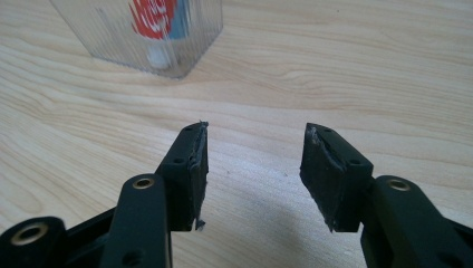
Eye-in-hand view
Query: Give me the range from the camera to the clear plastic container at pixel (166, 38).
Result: 16.3cm
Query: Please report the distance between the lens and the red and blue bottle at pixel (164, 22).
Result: 15.5cm
